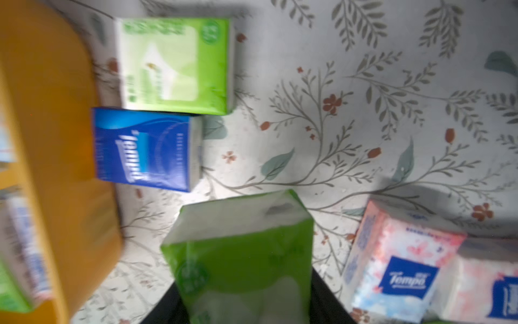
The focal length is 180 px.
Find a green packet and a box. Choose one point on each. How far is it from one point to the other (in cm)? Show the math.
Green packet: pixel (175, 53), depth ≈ 11.3 cm
Box: pixel (148, 145), depth ≈ 12.8 cm
Difference across the image ≈ 5.8 cm
Depth difference = 12.8 - 11.3 = 1.5 cm
Total distance = sqrt(difference across the image^2 + depth difference^2) = sqrt(5.8^2 + 1.5^2) = 6.0 cm
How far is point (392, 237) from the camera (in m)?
0.12
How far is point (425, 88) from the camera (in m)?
0.13
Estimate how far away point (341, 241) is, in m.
0.16
